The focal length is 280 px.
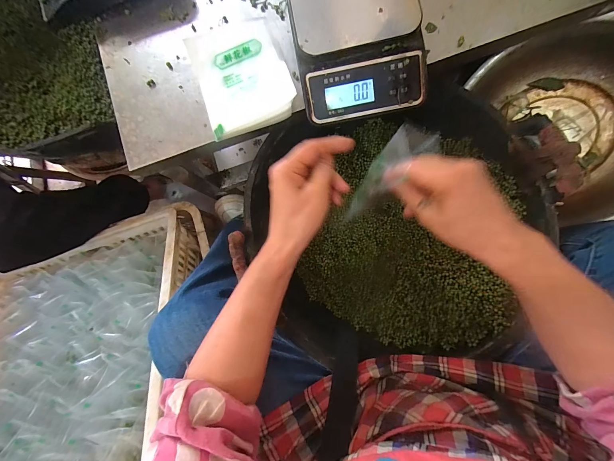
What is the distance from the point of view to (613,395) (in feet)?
0.727

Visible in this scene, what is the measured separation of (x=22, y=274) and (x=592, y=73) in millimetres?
1178

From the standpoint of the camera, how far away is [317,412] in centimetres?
34.2

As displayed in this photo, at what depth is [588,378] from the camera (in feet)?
0.780

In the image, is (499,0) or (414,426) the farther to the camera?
(499,0)

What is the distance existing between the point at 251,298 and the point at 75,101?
57.1 centimetres

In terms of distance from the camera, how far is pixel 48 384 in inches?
18.32

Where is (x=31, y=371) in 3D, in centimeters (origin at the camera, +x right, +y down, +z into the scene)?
(-47.7, 24.4, 47.7)

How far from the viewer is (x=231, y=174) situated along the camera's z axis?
1.990ft

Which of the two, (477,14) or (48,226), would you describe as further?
(48,226)

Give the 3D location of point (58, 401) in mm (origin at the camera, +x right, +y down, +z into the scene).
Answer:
(-378, 260, 419)

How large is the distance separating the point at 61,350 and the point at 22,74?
561 mm

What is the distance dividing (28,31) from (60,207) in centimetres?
38.5

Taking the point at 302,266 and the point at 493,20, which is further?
the point at 302,266

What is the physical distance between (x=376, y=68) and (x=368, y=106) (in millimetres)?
43

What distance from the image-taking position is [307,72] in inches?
13.33

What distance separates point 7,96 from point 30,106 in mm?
63

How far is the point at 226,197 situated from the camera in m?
0.647

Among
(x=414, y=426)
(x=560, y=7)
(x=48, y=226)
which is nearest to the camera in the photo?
(x=414, y=426)

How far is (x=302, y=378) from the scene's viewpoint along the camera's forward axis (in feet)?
1.198

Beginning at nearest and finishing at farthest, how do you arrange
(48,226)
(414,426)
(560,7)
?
1. (414,426)
2. (560,7)
3. (48,226)

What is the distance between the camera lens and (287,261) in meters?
0.273

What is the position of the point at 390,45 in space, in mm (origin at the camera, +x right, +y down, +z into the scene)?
(100, -220, 328)
